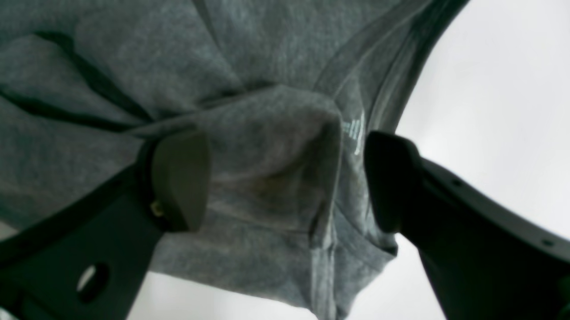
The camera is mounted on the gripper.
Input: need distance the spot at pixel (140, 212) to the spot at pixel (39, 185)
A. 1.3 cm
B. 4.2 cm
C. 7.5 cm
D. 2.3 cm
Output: C
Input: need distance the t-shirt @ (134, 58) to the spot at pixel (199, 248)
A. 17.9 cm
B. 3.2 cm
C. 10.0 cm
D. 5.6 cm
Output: C
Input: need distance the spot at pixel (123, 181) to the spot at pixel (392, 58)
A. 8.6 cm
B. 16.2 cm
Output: B
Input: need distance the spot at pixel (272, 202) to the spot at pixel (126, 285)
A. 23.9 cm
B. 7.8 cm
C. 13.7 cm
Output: B
